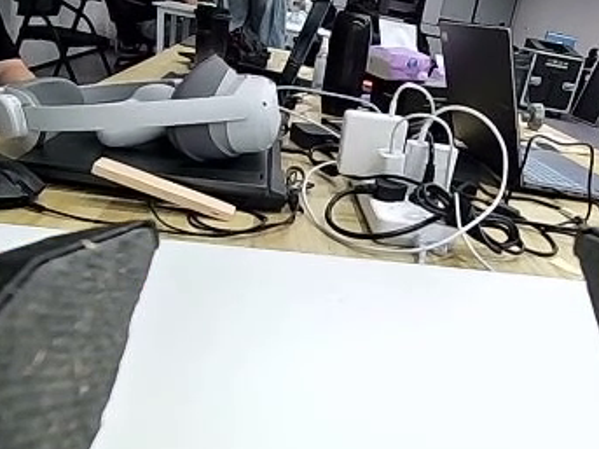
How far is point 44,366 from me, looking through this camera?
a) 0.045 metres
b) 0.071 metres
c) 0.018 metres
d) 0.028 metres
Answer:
b
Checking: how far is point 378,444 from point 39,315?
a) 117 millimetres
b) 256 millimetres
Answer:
b
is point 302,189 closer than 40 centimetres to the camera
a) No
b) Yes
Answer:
a
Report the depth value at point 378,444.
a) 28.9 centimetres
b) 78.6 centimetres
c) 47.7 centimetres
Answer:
a
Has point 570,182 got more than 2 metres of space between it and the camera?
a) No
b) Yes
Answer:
a
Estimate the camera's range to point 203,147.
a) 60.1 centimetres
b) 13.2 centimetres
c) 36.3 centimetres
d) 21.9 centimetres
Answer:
a
